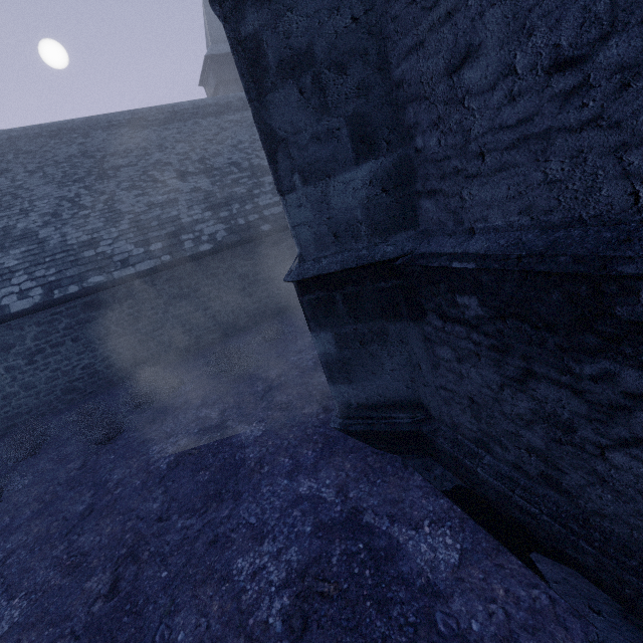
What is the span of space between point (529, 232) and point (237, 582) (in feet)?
13.0

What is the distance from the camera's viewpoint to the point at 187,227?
33.6 ft

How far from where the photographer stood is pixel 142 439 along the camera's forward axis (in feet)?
20.5

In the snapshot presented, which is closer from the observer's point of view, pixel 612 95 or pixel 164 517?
pixel 612 95

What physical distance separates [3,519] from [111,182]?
10.2 meters

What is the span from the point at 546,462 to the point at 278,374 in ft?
17.7

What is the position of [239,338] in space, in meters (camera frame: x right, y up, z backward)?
(-2.66, -0.54, -10.45)

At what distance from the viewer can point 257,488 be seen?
13.8ft

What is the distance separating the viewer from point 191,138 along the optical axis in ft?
43.3

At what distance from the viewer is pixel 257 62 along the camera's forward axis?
292 cm

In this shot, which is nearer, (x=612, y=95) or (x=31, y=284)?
(x=612, y=95)

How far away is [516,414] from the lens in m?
2.53

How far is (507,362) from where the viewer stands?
2.41 metres

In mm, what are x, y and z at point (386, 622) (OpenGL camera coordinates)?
(509, -2364, -2525)

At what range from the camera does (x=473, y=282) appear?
2.40 meters

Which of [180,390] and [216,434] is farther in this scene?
[180,390]

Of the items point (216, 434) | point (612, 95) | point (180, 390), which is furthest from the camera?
point (180, 390)

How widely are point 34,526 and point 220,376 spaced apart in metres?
4.04

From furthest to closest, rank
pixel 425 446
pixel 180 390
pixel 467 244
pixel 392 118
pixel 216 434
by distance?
pixel 180 390 → pixel 216 434 → pixel 425 446 → pixel 392 118 → pixel 467 244

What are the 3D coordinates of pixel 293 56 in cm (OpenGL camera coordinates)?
(-24, 231, -281)

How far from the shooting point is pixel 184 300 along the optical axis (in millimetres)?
9945

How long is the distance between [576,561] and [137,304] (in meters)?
10.4

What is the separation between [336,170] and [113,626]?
489 cm
